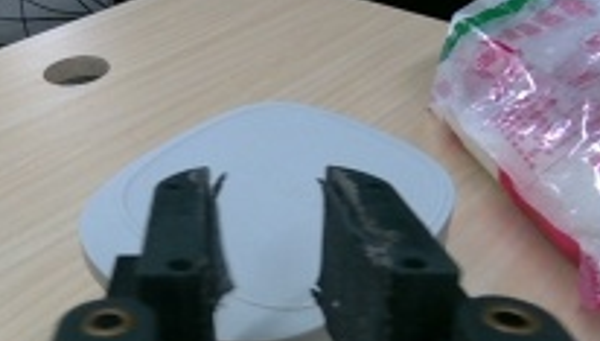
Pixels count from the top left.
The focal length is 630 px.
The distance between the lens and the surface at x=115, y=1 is 159.0 cm.
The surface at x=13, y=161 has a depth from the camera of 36.2 cm.
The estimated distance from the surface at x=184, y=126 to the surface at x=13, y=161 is 10.7 cm.
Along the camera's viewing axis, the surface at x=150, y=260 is 7.8 cm out.
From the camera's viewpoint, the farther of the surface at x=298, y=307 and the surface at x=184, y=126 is the surface at x=184, y=126.
